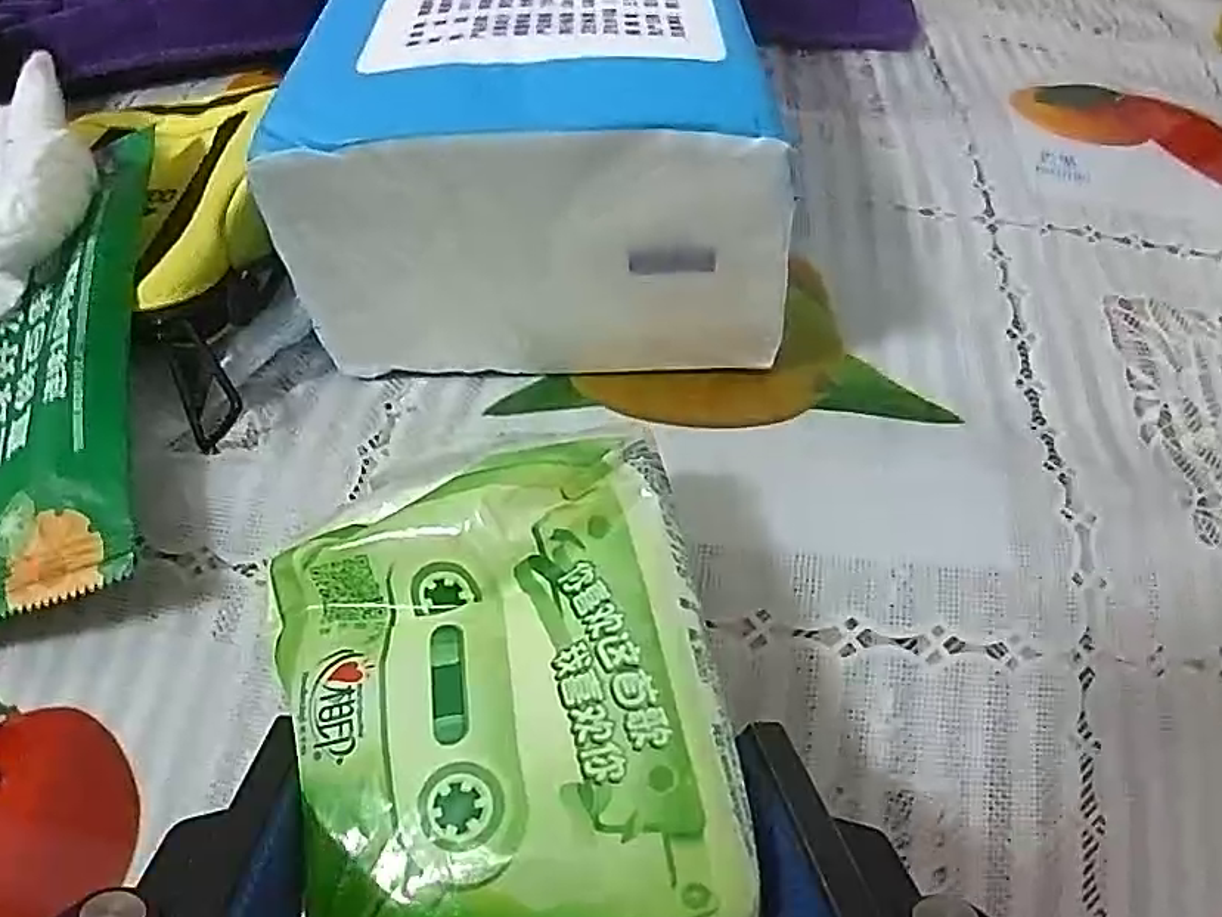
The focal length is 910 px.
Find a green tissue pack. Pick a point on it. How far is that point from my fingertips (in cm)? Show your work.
Where the fingertips would meet: at (537, 759), depth: about 12.9 cm
Green tissue pack: at (511, 731), depth: about 10.0 cm
Ahead = object depth - fingertip depth = 10.0 - 12.9 = -2.9 cm
Right of the fingertips: about -0.3 cm
Down from the fingertips: about -1.2 cm
Straight-line distance = sqrt(ahead^2 + right^2 + down^2) = sqrt((-2.9)^2 + (-0.3)^2 + (-1.2)^2) = 3.2 cm
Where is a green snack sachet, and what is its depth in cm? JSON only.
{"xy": [39, 406], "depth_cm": 15.6}
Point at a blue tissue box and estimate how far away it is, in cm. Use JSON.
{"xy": [533, 126], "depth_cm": 13.0}
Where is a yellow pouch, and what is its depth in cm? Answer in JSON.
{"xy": [194, 200], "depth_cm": 18.7}
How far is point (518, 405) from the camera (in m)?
0.169
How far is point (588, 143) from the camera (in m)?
0.131
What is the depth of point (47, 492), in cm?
14.6
